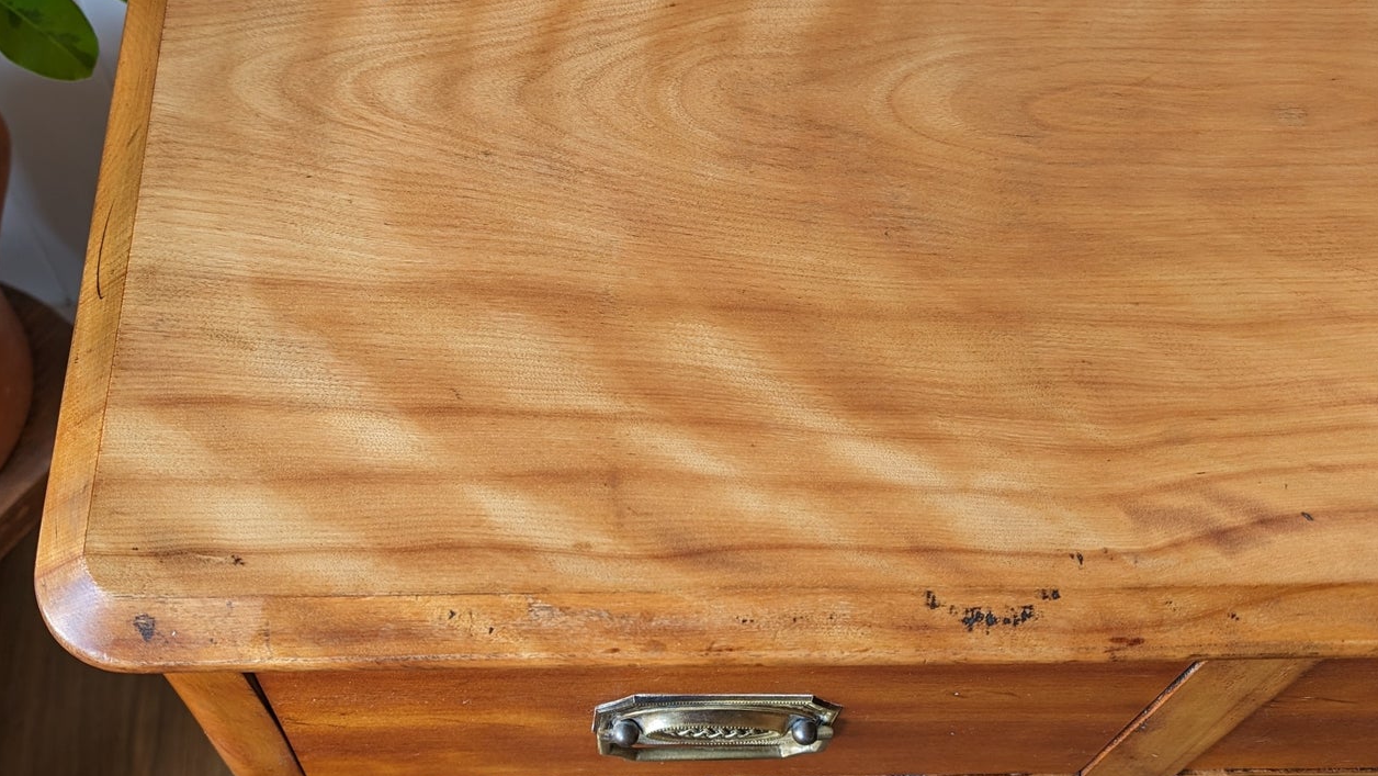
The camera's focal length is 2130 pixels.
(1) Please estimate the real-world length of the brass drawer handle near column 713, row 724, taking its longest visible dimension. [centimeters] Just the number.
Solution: 8.1
